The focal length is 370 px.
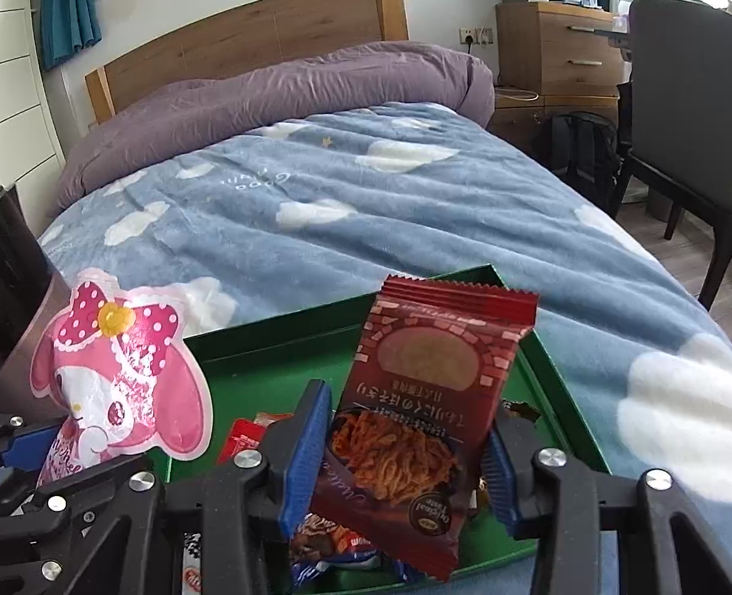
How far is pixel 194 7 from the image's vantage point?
1146mm

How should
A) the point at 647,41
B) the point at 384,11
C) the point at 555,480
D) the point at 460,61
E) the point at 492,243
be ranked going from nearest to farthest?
1. the point at 555,480
2. the point at 492,243
3. the point at 647,41
4. the point at 460,61
5. the point at 384,11

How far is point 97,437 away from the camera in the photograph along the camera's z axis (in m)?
0.102

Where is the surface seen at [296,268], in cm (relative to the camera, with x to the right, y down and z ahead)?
(-7.2, -3.0, 38.5)

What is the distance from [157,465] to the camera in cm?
23.0

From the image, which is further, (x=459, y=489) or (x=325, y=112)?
(x=325, y=112)

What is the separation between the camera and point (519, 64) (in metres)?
1.300

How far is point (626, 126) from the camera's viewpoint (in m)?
1.059

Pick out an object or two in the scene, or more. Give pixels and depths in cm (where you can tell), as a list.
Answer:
- dark chair (705, 129)
- blue cloud-print blanket (409, 190): 49.4 cm
- purple duvet (288, 93): 94.4 cm
- dark red snack packet (427, 401): 10.1 cm
- tray (264, 352): 31.6 cm

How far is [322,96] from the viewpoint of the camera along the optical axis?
0.943 metres

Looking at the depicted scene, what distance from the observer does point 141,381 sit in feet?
0.397

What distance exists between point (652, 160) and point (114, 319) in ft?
3.356

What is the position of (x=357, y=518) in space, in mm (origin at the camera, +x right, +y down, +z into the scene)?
(-4, 66, 97)

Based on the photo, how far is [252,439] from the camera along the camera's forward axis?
0.747 ft

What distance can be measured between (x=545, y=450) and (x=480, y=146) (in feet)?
2.124

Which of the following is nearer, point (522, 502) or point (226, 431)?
point (522, 502)

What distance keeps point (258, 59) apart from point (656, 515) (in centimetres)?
175.3

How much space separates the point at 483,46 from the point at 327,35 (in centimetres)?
74.1
